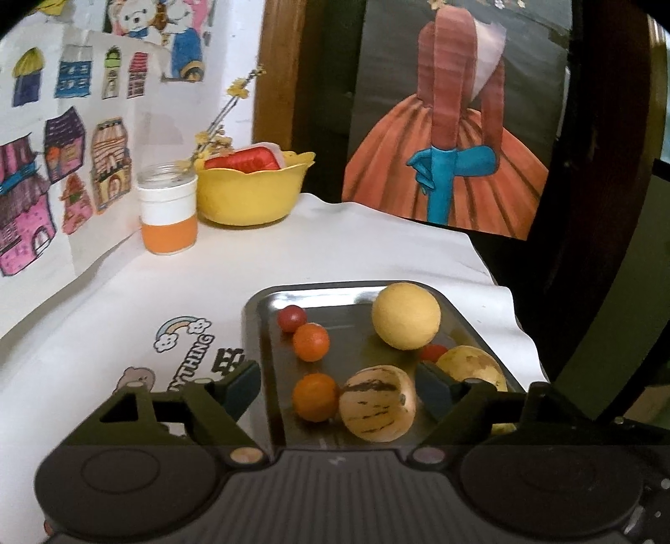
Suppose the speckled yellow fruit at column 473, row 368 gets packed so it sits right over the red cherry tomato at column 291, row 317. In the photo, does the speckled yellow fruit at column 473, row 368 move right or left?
left
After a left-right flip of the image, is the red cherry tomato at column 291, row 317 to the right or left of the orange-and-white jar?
left
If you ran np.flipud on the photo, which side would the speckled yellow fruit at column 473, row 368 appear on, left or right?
right
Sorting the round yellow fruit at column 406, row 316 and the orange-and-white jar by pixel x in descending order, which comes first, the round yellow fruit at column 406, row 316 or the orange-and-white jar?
the round yellow fruit
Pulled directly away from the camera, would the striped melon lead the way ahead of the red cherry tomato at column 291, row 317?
no
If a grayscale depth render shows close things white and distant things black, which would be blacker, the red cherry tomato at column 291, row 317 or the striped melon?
the red cherry tomato
